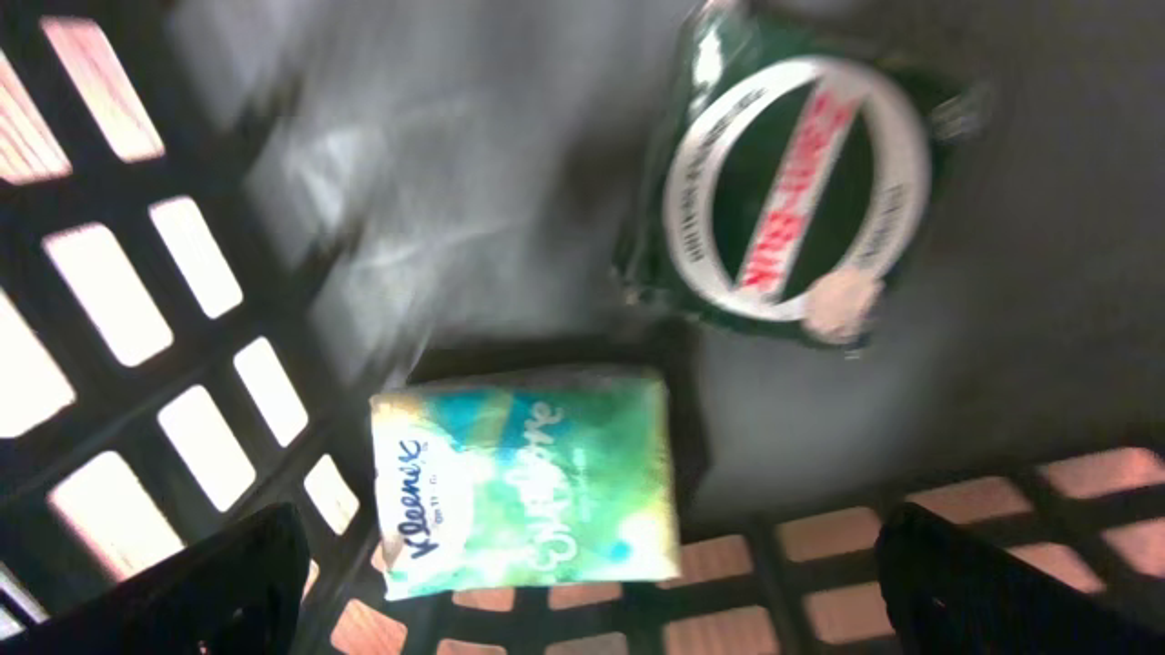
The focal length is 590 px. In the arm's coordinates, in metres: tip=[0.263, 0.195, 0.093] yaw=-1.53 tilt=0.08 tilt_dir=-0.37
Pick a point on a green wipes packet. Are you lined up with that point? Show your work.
Green wipes packet: pixel (523, 466)
Where the gripper would land: (576, 393)
Gap right in the picture ≈ -0.013 m
Gap up in the picture ≈ -0.015 m
Picture right, in the arm's axes = (cos(yaw), sin(yaw)) = (cos(-1.53), sin(-1.53)) = (0.041, -0.999)
Picture up, in the arm's axes = (-sin(yaw), cos(yaw)) = (0.999, 0.041)
Move = gap right × picture right + gap up × picture up = -0.013 × (0.041, -0.999) + (-0.015) × (0.999, 0.041) = (-0.016, 0.012) m
Goal = tip + move = (0.263, 0.195) + (-0.016, 0.012) = (0.247, 0.207) m
Length of the move = √((-0.016)² + 0.012²) = 0.02000 m
Lined up (within 0.02 m)? 0.02000 ≥ 0.02, so no
